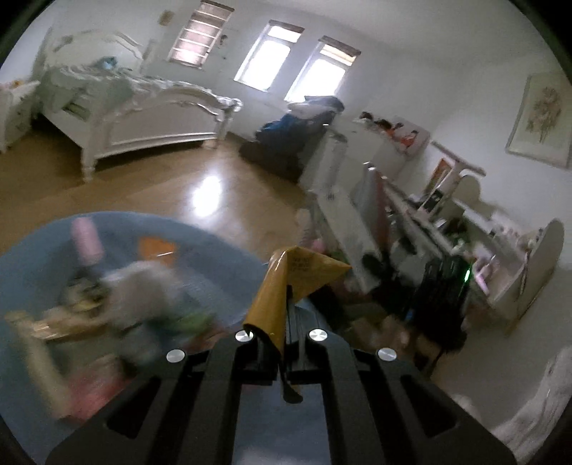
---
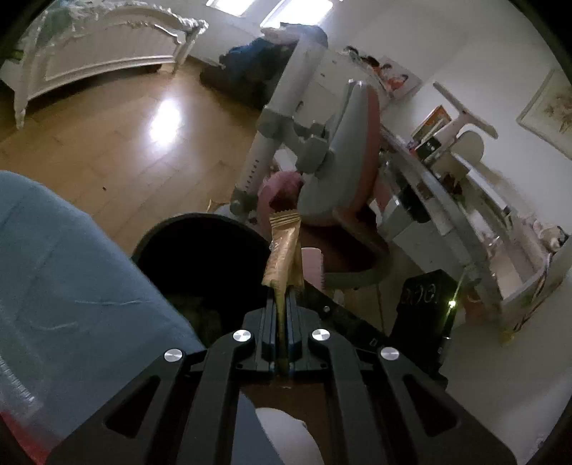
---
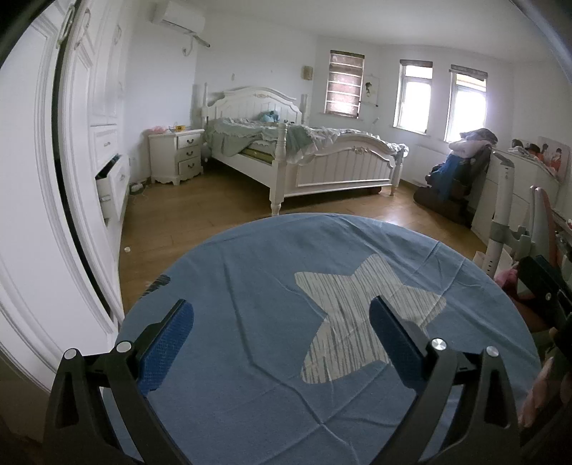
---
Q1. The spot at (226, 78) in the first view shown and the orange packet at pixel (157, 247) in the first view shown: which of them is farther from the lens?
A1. the spot at (226, 78) in the first view shown

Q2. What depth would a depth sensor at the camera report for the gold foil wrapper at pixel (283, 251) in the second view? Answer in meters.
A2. 0.13 metres

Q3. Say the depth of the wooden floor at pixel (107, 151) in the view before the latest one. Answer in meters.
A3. 0.78 metres

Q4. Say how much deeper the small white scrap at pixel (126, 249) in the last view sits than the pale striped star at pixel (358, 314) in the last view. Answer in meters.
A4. 0.94 metres

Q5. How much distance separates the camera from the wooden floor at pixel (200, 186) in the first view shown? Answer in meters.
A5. 1.69 metres

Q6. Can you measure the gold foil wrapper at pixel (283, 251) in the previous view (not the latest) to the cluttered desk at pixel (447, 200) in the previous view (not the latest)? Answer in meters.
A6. 0.24 metres

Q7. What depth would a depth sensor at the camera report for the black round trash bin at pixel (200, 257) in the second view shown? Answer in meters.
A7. 0.43 metres

